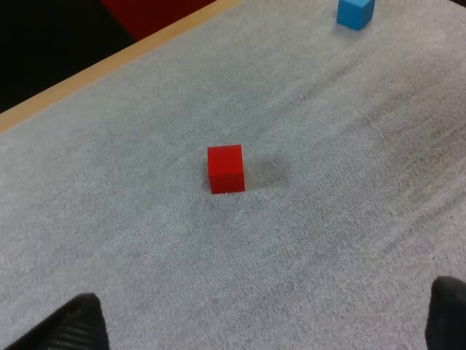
the blue cube at (355, 12) depth - 0.618 meters
required jaw opening for the red cube at (226, 168) - 0.038 meters
the red cube at (226, 168) depth from viewpoint - 0.465 meters
